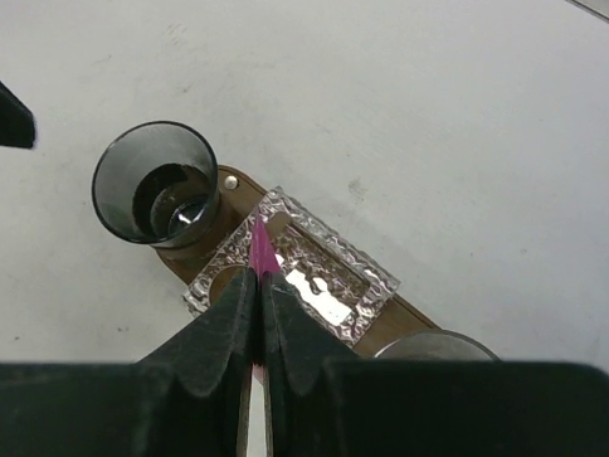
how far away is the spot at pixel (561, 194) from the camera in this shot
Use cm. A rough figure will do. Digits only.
41
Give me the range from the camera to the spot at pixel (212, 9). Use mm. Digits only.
496
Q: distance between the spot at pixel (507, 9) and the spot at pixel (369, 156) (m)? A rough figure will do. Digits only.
0.19
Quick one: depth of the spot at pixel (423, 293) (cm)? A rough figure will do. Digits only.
40
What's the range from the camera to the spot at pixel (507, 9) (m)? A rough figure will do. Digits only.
0.46
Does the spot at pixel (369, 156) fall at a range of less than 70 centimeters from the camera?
Yes
